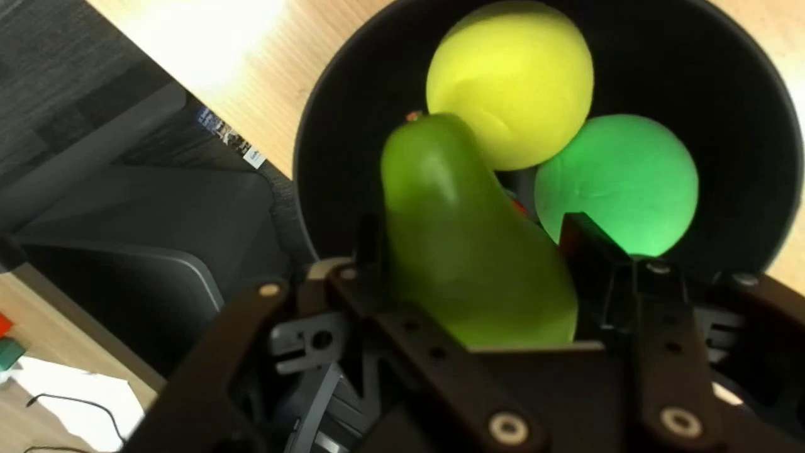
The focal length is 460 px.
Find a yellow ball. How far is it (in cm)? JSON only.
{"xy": [513, 82], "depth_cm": 14.8}
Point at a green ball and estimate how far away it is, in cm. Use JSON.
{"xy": [620, 183], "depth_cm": 17.0}
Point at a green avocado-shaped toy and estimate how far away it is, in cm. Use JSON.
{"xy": [465, 233], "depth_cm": 13.9}
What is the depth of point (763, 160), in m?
0.147
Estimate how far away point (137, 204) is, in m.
1.170
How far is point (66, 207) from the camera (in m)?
1.157
